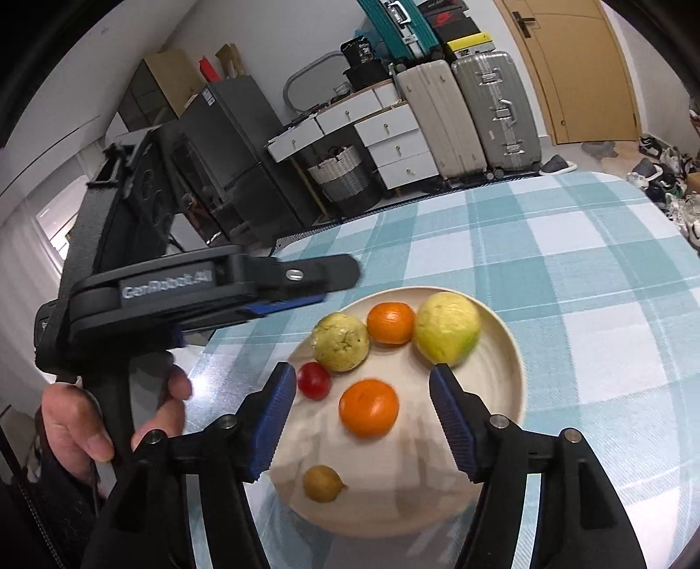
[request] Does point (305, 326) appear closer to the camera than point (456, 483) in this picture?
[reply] No
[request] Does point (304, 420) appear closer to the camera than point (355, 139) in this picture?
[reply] Yes
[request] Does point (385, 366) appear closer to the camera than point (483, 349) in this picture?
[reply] No
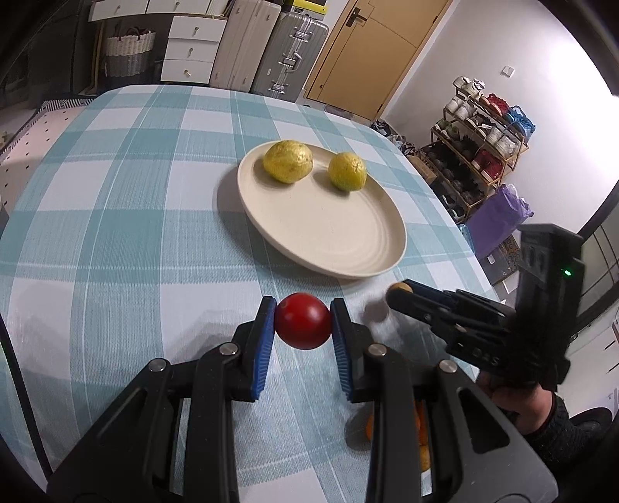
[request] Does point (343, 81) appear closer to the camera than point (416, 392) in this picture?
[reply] No
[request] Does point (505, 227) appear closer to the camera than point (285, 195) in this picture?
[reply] No
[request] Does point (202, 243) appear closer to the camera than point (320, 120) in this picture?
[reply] Yes
